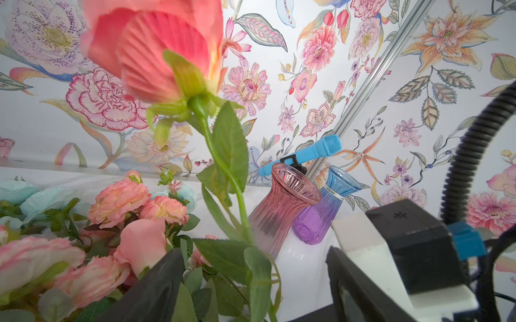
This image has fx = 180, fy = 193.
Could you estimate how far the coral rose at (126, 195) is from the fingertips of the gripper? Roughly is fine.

233 mm

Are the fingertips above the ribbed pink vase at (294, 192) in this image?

No

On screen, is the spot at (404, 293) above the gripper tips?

No

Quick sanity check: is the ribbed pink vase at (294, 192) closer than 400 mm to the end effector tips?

Yes

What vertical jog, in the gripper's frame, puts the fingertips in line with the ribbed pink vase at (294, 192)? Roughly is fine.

84 mm down

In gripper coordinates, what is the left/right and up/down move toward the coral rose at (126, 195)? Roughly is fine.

177 mm left, 67 mm down

